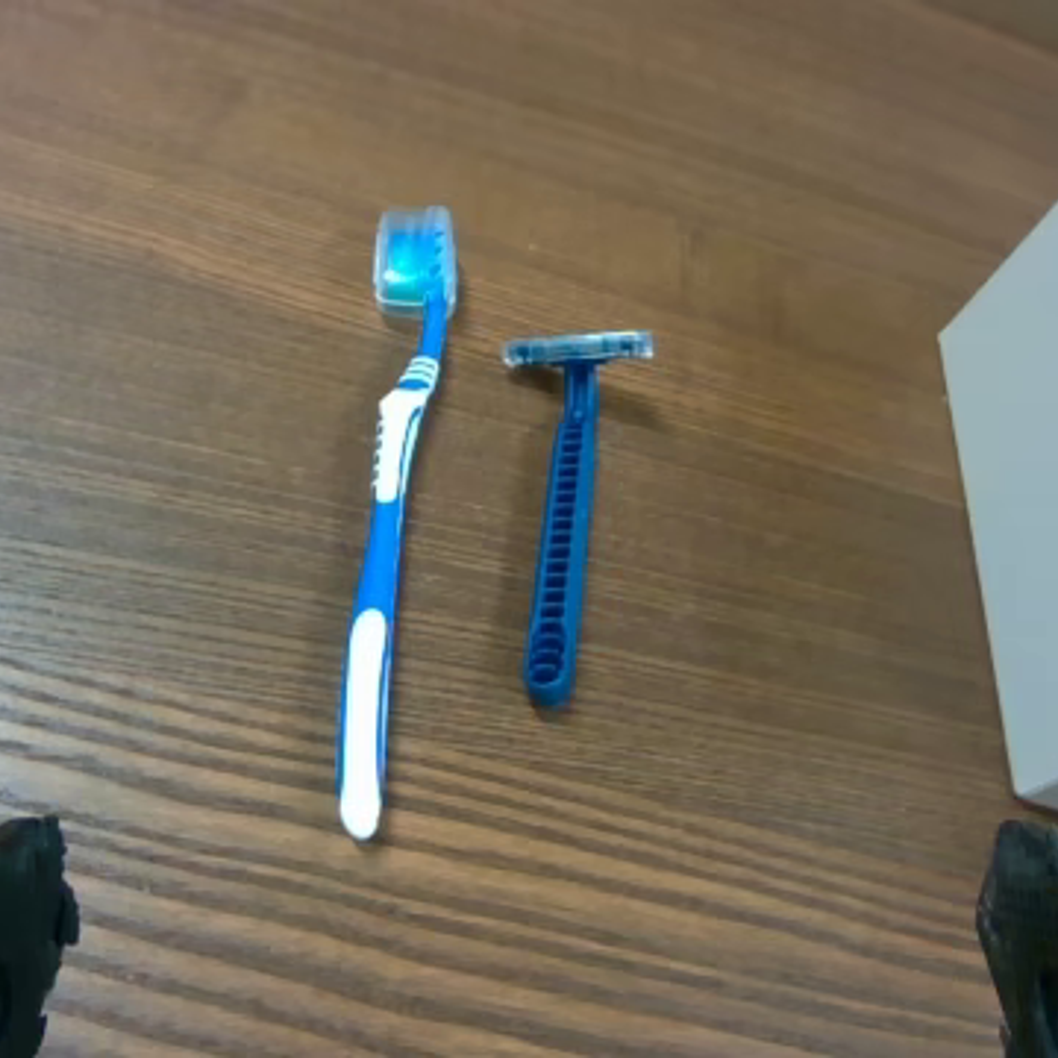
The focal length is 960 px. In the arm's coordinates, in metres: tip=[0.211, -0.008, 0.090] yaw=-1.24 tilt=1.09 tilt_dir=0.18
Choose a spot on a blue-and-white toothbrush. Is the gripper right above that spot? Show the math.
Blue-and-white toothbrush: at (415, 260)
Going straight down, the gripper lands at: (360, 1019)
Gap right in the image ≈ -0.009 m, after correcting for the viewing angle (in raw pixels, the point is right of the landing spot)
Gap up in the image ≈ 0.200 m
Image right, in the arm's axes = (cos(yaw), sin(yaw)) = (cos(-1.24), sin(-1.24)) = (0.325, -0.946)
Image up, in the arm's axes = (-sin(yaw), cos(yaw)) = (0.946, 0.325)
Move = gap right × image right + gap up × image up = -0.009 × (0.325, -0.946) + 0.200 × (0.946, 0.325) = (0.186, 0.074) m
Target = tip + move = (0.211, -0.008) + (0.186, 0.074) = (0.397, 0.066) m
Length of the move = √(0.186² + 0.074²) = 0.200 m
Lined up (within 0.02 m)? 0.200 ≥ 0.02, so no
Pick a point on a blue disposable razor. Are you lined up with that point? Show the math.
Blue disposable razor: at (577, 354)
Going straight down, the gripper lands at: (360, 1019)
Gap right in the image ≈ 0.041 m
Gap up in the image ≈ 0.174 m
Image right, in the arm's axes = (cos(yaw), sin(yaw)) = (cos(-1.24), sin(-1.24)) = (0.325, -0.946)
Image up, in the arm's axes = (-sin(yaw), cos(yaw)) = (0.946, 0.325)
Move = gap right × image right + gap up × image up = 0.041 × (0.325, -0.946) + 0.174 × (0.946, 0.325) = (0.178, 0.018) m
Target = tip + move = (0.211, -0.008) + (0.178, 0.018) = (0.389, 0.010) m
Length of the move = √(0.178² + 0.018²) = 0.179 m
Lined up (within 0.02 m)? 0.179 ≥ 0.02, so no
